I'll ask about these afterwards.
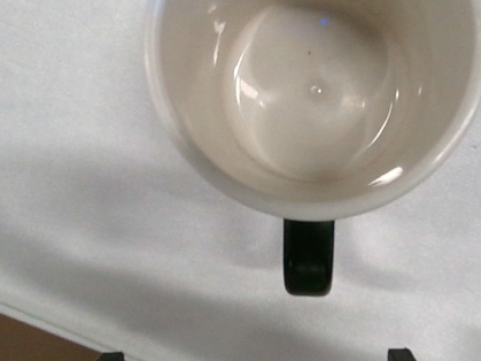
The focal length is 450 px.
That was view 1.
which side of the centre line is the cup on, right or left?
right

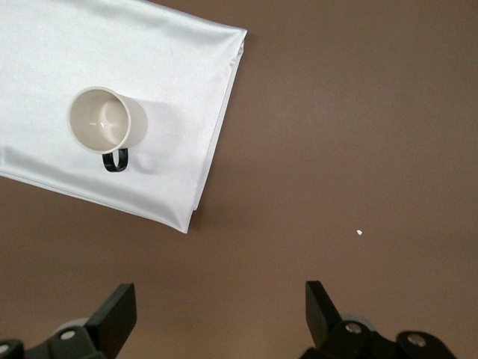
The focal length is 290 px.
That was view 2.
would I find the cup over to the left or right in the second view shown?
left

